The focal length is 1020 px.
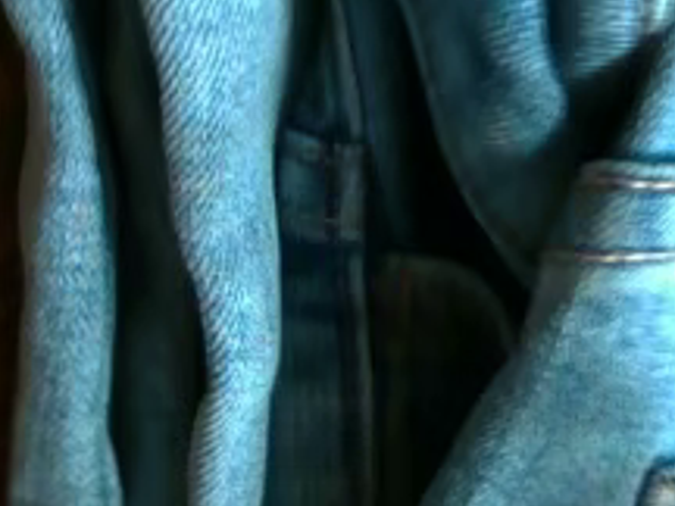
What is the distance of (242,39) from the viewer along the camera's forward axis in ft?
0.341

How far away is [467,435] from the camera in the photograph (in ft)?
0.337

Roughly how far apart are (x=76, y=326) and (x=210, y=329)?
0.015 m

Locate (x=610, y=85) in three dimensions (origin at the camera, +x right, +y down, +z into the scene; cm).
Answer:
(2.8, -1.7, 10.0)

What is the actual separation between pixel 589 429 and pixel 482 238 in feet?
0.089

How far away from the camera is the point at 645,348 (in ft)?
0.324

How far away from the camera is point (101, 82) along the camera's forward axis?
11.0 centimetres

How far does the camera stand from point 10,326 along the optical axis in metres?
0.122

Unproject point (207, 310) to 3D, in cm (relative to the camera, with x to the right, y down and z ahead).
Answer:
(-1.4, 0.6, 11.0)

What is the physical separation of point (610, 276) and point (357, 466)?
0.140 ft

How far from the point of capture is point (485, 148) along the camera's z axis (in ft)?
0.352

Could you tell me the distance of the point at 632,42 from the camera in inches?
3.86

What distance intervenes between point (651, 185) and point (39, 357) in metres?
0.068

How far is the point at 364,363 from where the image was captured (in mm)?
122

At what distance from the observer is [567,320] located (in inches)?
3.86

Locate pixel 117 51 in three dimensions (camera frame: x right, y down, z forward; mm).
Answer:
(-24, -22, 109)

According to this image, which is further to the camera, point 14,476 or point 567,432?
point 14,476

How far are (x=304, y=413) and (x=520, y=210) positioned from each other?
37 millimetres
